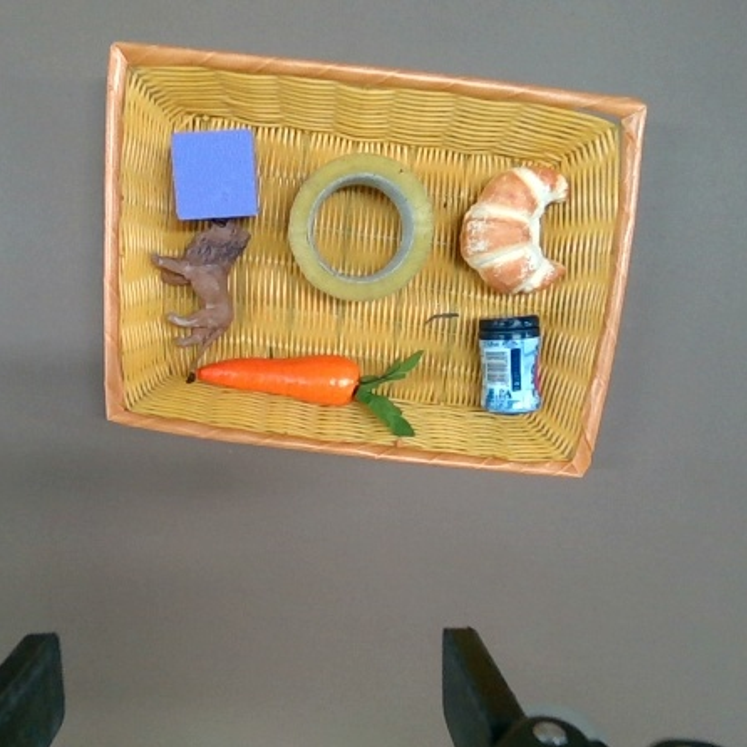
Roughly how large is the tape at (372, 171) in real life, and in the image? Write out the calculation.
Real size ≈ 11.2 cm
Endpoints: (360, 154), (360, 300)
Apparent size = 300 − 154 = 146 px
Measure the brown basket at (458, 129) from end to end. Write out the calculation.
Real size ≈ 39.6 cm
Endpoints: (106, 233), (624, 290)
Apparent size = √((624 − 106)² + (290 − 233)²) = 521 px
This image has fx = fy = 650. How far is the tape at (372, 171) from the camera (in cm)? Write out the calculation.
Distance = focal length × real size ÷ apparent size = 650 × 11.2 ÷ 146 = 49.9 cm
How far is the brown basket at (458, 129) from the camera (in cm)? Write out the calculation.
Distance = focal length × real size ÷ apparent size = 650 × 39.6 ÷ 521 = 49.4 cm
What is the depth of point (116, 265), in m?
0.50
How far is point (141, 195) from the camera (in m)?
0.51
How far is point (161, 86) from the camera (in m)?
0.49
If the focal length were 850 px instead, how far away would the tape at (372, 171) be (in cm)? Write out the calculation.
Distance = focal length × real size ÷ apparent size = 850 × 11.2 ÷ 146 = 65.2 cm
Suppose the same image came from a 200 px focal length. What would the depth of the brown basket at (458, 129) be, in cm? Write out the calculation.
Distance = focal length × real size ÷ apparent size = 200 × 39.6 ÷ 521 = 15.2 cm
